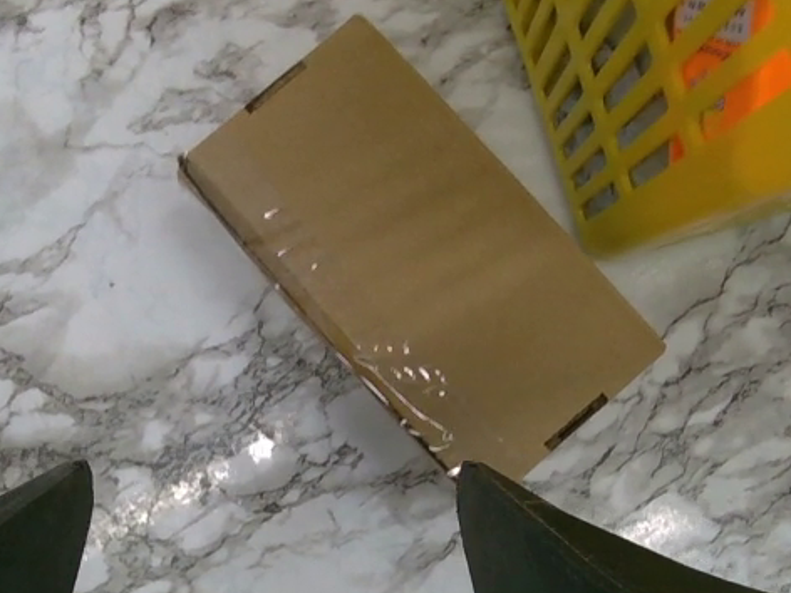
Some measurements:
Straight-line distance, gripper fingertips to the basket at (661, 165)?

7 inches.

